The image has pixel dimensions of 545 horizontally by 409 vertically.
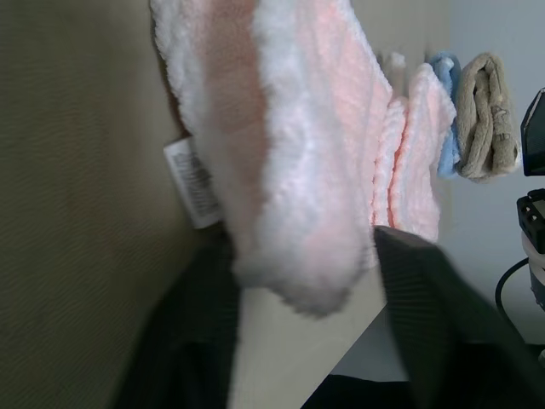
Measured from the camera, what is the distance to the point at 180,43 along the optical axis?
7.7 centimetres

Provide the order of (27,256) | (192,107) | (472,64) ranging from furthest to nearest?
(472,64), (192,107), (27,256)

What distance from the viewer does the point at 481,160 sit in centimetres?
39.0

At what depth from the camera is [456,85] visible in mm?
397

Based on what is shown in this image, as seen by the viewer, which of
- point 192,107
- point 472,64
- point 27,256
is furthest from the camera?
point 472,64

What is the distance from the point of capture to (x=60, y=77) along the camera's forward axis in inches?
2.58

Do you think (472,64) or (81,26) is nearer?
(81,26)

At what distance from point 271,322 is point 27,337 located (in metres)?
0.07

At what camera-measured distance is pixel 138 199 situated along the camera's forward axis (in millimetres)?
79

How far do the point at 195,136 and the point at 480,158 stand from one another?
1.315 ft

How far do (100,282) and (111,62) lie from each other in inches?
1.90

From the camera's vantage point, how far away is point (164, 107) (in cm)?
8.2

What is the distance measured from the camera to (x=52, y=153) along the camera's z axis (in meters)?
0.07

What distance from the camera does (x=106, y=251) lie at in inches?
2.88

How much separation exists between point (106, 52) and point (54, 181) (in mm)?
30

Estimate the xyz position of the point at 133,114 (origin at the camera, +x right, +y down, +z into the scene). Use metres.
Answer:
(-0.032, -0.021, 0.077)

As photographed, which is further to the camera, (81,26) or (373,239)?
(373,239)

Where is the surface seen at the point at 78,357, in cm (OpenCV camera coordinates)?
(-4.0, 3.2, 6.9)

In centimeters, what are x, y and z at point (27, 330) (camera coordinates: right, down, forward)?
(-4.6, 2.3, 6.2)

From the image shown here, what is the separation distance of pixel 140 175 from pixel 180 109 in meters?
0.02

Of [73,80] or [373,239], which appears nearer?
[73,80]

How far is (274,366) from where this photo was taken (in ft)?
0.39

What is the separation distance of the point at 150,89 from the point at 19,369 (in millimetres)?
63
